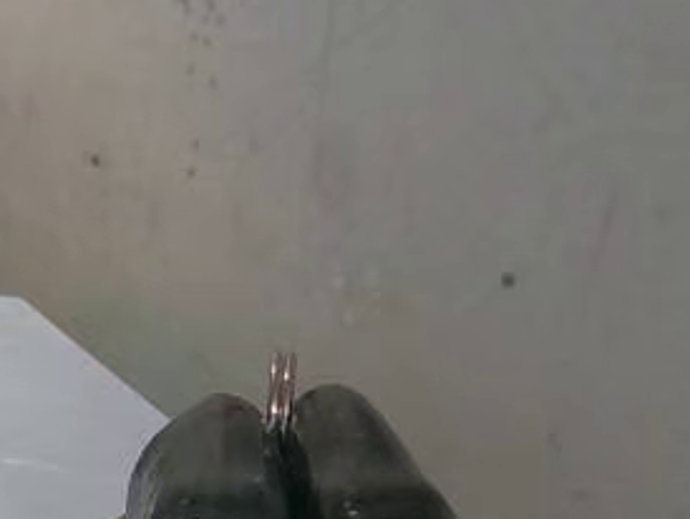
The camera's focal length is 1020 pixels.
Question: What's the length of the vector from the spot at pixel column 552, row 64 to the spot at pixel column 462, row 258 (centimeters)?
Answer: 11.4 cm

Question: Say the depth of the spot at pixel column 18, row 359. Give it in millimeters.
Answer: 765 mm

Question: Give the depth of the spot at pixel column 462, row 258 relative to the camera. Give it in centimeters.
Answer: 59.8 cm

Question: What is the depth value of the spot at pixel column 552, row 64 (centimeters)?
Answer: 54.6 cm

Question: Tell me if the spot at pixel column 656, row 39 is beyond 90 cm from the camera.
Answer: no

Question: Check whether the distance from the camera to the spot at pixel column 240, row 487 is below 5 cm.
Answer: no

